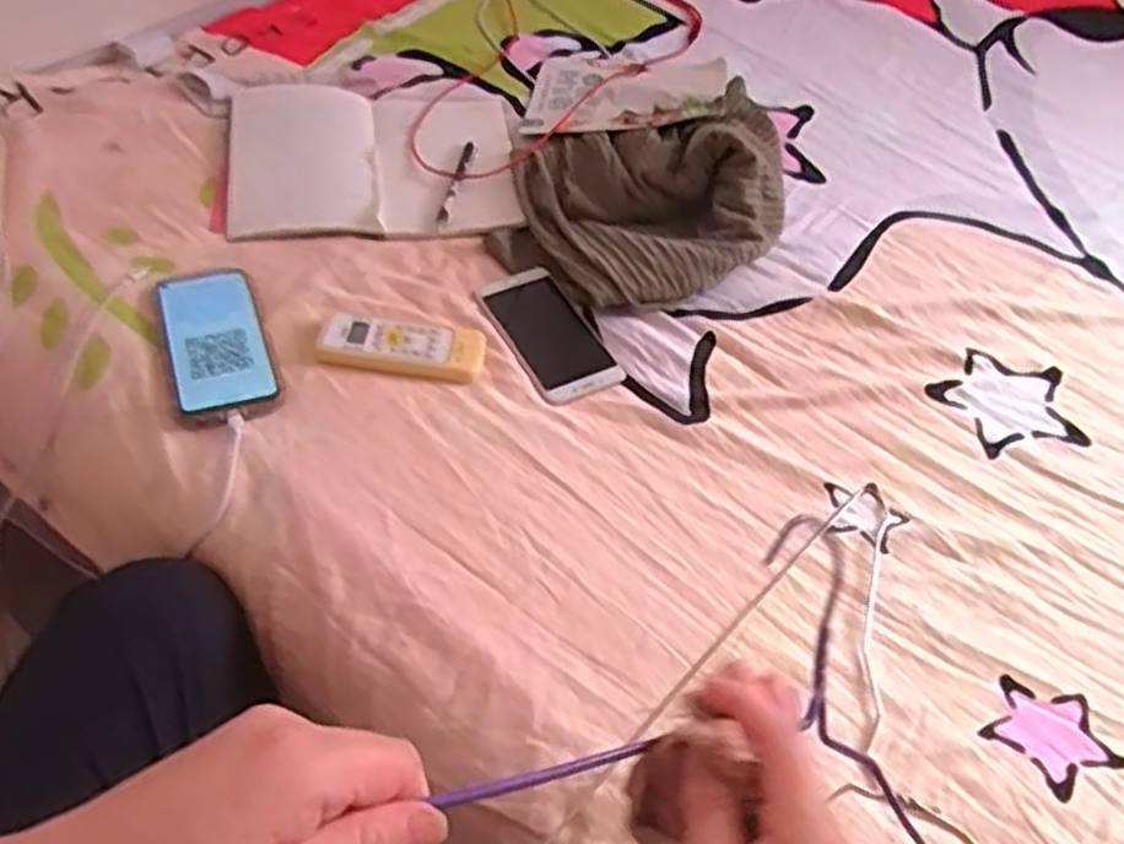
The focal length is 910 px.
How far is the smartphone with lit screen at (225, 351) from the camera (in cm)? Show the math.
Edge pixels: (199, 273), (229, 410)
True size across the view: about 11.4 cm
Size in the image = sqrt((229 - 199)^2 + (410 - 273)^2) = 140 px
Depth = focal length * true size / size in the image = 910 * 11.4 / 140 = 74.1 cm
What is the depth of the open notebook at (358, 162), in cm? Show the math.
Edge pixels: (227, 162), (510, 156)
True size across the view: about 27.8 cm
Size in the image = sqrt((510 - 227)^2 + (162 - 156)^2) = 283 px
Depth = focal length * true size / size in the image = 910 * 27.8 / 283 = 89.4 cm
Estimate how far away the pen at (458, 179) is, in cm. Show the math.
Edge pixels: (473, 141), (438, 228)
True size across the view: about 9.2 cm
Size in the image = sqrt((473 - 438)^2 + (228 - 141)^2) = 94 px
Depth = focal length * true size / size in the image = 910 * 9.2 / 94 = 89.1 cm
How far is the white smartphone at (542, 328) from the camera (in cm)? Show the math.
Edge pixels: (509, 277), (590, 394)
True size across the view: about 12.4 cm
Size in the image = sqrt((590 - 509)^2 + (394 - 277)^2) = 142 px
Depth = focal length * true size / size in the image = 910 * 12.4 / 142 = 79.5 cm
